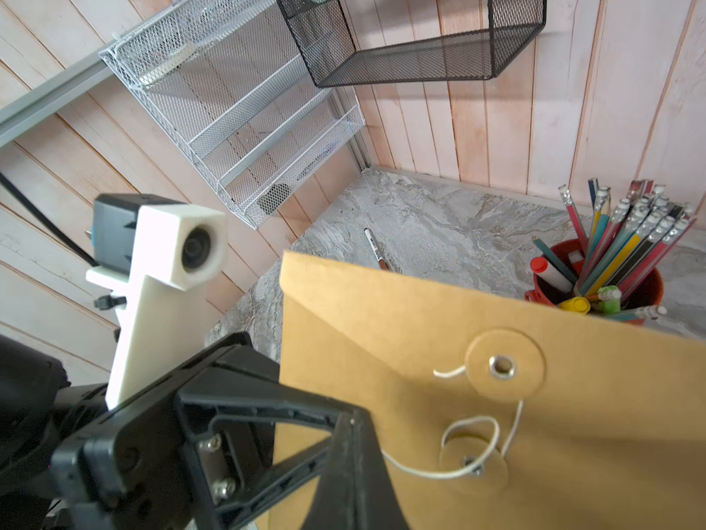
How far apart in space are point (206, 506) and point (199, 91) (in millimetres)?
572

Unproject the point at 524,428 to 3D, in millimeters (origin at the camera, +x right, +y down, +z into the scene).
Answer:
(58, 51, 100)

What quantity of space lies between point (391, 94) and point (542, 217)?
0.379 meters

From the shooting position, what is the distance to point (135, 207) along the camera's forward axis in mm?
118

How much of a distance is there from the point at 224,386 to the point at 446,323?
93 mm

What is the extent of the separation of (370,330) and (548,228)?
1.542 ft

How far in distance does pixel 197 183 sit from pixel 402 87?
1.457ft

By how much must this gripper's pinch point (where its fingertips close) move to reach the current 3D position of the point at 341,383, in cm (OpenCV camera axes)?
(-0.6, -0.6, 2.3)

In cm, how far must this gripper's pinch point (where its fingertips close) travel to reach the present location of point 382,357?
2.5

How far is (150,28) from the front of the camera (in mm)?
410

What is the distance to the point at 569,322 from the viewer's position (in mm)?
89

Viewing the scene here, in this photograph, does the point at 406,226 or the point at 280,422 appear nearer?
the point at 280,422

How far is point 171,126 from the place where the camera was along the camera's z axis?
0.493 metres

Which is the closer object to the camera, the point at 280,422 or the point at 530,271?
the point at 280,422

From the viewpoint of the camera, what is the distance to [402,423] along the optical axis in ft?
0.377

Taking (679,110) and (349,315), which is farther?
(679,110)

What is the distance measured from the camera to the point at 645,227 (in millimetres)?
232

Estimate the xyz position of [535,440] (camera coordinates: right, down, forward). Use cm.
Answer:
(6.2, 5.5, 9.9)

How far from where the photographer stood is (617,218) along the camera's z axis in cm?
24.3

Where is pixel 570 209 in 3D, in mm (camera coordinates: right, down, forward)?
(221, -53, 297)

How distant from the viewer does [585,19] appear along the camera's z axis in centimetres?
34.5

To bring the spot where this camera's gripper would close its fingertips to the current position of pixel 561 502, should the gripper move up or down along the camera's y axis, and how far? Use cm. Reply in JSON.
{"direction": "down", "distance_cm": 2.6}

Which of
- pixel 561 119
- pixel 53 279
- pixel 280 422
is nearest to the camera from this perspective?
pixel 280 422

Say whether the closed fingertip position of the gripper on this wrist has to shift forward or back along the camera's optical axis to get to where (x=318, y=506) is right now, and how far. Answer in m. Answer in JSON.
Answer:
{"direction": "back", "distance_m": 0.035}

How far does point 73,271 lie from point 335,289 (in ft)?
2.013

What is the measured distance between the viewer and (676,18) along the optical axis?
302 millimetres

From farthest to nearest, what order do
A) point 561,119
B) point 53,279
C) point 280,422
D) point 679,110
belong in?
point 53,279 → point 561,119 → point 679,110 → point 280,422
